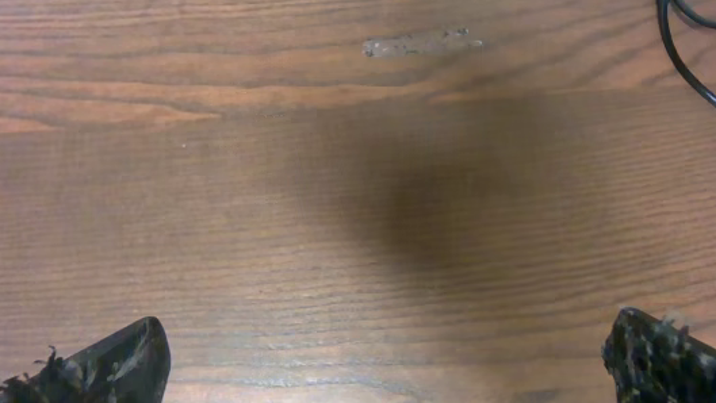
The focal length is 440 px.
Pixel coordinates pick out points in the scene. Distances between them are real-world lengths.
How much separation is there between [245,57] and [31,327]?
0.208 m

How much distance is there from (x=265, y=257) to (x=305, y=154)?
69 mm

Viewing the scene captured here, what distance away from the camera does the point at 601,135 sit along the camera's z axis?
277mm

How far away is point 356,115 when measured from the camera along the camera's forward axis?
0.287m

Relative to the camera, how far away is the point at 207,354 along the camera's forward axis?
24.9cm

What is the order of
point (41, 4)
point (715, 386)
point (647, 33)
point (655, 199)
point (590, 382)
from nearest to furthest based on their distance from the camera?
point (715, 386), point (590, 382), point (655, 199), point (647, 33), point (41, 4)

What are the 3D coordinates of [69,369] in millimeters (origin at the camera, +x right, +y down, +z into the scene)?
(-47, 27, 73)

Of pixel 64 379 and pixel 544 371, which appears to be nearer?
pixel 64 379

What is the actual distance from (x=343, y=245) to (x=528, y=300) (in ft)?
0.371

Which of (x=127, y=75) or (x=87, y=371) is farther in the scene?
(x=127, y=75)

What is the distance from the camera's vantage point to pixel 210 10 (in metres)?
0.314

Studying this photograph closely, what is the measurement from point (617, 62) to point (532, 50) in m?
0.059

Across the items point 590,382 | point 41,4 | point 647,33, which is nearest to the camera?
point 590,382

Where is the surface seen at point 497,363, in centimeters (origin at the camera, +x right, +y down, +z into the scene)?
(7.8, 9.0, 24.2)

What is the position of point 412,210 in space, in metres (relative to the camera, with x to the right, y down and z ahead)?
(0.033, 0.005, 0.268)

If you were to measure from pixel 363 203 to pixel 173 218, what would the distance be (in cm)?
11.6

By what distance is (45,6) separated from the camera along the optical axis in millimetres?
319

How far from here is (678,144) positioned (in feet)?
0.896

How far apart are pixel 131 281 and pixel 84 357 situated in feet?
0.673

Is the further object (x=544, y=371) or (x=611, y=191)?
(x=611, y=191)

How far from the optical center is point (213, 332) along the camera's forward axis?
0.253 m

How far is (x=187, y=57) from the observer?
0.303 meters

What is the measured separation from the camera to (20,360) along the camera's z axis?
253mm
